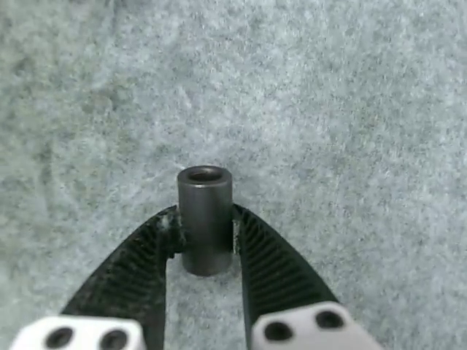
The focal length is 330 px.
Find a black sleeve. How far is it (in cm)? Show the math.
Location: (205, 197)
Edges: (204, 165), (208, 275)
Apparent span = √((208 − 204)² + (275 − 165)²) = 110 px
Real span ≈ 3.9 cm
Distance from the camera = focal length × real span / apparent span = 330 × 3.9 / 110 = 11.7 cm
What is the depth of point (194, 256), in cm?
11.5
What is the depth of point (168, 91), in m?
0.14
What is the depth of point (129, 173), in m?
0.13
